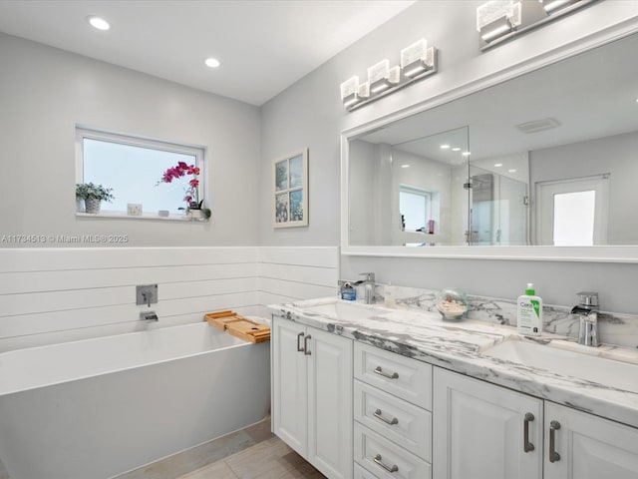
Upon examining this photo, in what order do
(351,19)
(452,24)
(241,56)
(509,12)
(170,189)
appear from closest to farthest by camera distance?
(509,12) < (452,24) < (351,19) < (241,56) < (170,189)

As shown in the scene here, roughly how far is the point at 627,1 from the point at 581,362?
1236mm

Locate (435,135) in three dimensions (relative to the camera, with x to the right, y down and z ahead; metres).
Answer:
(0.61, -0.54, 1.76)

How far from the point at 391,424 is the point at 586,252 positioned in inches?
37.9

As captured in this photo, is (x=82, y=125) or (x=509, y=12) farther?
(x=82, y=125)

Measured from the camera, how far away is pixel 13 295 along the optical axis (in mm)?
2121

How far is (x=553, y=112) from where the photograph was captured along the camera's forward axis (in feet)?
4.37

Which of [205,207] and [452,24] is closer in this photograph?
[452,24]

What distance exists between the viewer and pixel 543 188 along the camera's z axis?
1.33 meters

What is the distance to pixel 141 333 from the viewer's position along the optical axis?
2.54 meters

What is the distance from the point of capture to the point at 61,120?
7.59 ft

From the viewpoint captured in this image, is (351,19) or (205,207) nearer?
(351,19)

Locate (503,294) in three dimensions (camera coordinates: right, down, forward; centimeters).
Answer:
(82, 25, 149)

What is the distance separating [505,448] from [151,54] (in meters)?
2.91

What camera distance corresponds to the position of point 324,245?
246 cm

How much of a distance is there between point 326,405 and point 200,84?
8.56ft

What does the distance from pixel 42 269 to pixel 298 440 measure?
6.42ft

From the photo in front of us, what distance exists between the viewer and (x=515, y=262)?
1457 mm

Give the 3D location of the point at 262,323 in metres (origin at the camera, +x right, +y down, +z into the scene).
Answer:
(-0.48, 0.72, 2.89)

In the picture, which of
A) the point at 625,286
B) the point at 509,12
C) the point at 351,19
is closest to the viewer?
the point at 625,286

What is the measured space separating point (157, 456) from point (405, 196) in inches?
81.0

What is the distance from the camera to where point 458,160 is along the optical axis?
1.64m

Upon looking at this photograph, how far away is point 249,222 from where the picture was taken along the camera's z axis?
10.4ft
